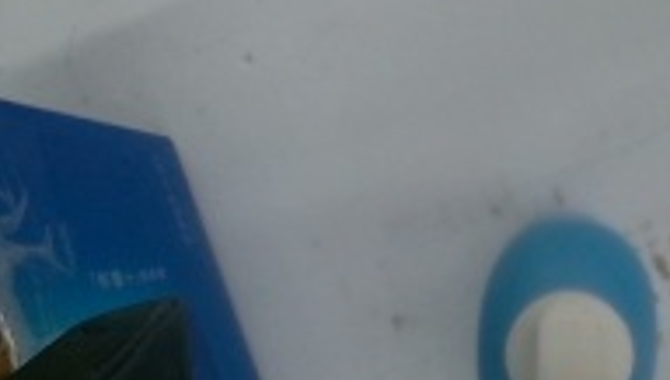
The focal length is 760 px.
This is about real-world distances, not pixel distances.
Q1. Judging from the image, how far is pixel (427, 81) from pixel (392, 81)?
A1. ~18 mm

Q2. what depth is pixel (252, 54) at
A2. ~414 mm

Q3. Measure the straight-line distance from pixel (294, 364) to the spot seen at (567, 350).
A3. ~238 mm

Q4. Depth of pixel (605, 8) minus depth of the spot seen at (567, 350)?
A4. ~185 mm

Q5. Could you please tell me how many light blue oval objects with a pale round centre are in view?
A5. Just one.

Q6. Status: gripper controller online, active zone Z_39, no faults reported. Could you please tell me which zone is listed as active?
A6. Z_39

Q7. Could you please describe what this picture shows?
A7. A blurry view of a smudged white surface with a dark blue printed item on the left, a light blue rounded object with a pale centre at the lower right, and a dark shape at the lower left edge.

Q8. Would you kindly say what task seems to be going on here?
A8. The gripper may be about to pick up or move an item on the white surface, though the exact task isn't clear.

